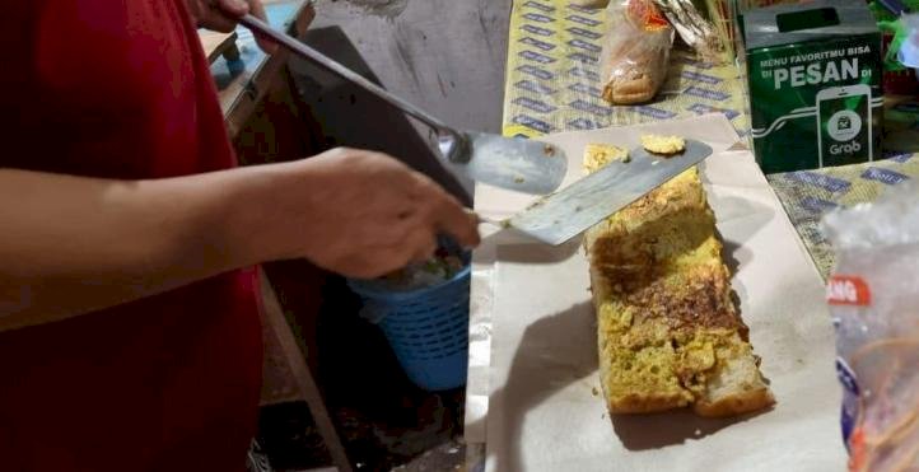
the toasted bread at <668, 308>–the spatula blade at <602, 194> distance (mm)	105
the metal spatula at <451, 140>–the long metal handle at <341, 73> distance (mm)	100
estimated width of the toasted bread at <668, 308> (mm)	101
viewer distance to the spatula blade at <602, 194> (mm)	991
